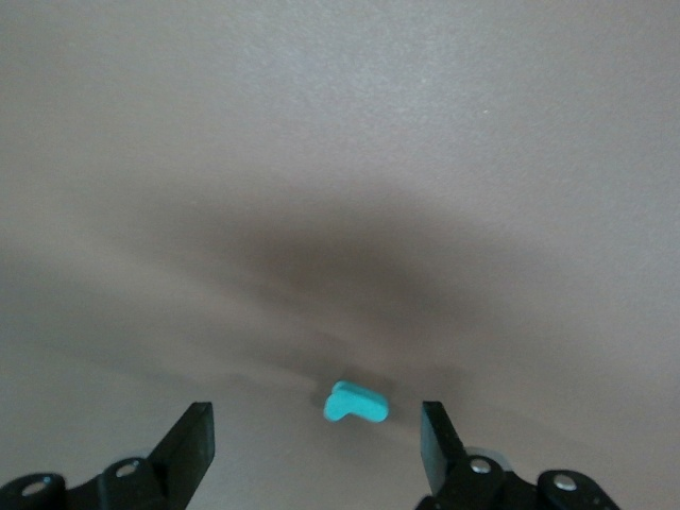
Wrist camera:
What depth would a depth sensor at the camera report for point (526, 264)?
16.6 cm
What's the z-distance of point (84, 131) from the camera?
15.8 cm
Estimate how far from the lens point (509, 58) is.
14.7 cm
